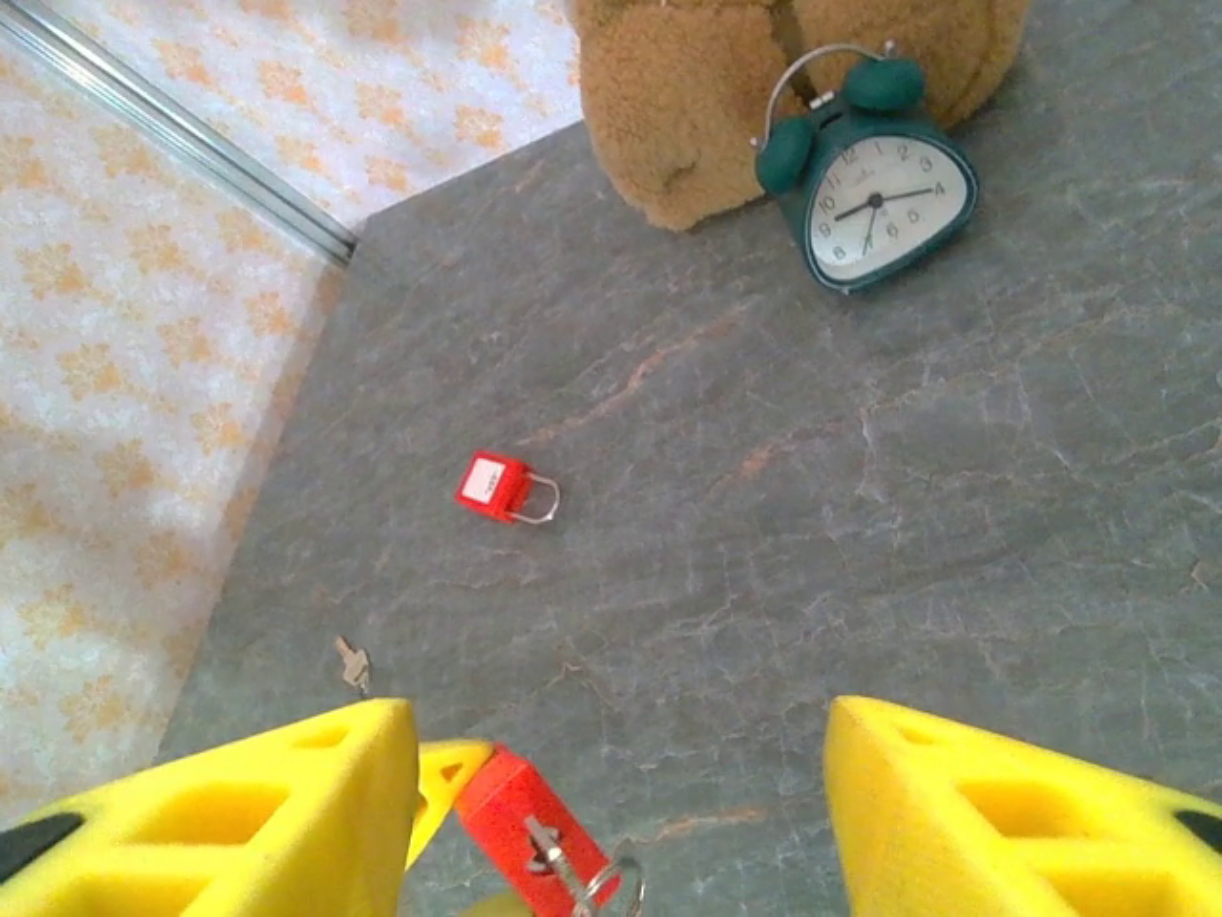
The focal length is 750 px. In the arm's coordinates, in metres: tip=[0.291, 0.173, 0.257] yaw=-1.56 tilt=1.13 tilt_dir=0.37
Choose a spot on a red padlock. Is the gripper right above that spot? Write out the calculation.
Red padlock: at (499, 482)
Spot straight below the gripper: (1035, 850)
Offset right in the image ≈ -0.253 m
Offset up in the image ≈ 0.220 m
Image right, in the arm's axes = (cos(yaw), sin(yaw)) = (cos(-1.56), sin(-1.56)) = (0.011, -1.000)
Image up, in the arm's axes = (-sin(yaw), cos(yaw)) = (1.000, 0.011)
Move = offset right × image right + offset up × image up = -0.253 × (0.011, -1.000) + 0.220 × (1.000, 0.011) = (0.217, 0.255) m
New position = tip + move = (0.291, 0.173) + (0.217, 0.255) = (0.508, 0.428) m
Length of the move = √(0.217² + 0.255²) = 0.335 m
Lined up (within 0.02 m)? 0.335 ≥ 0.02, so no
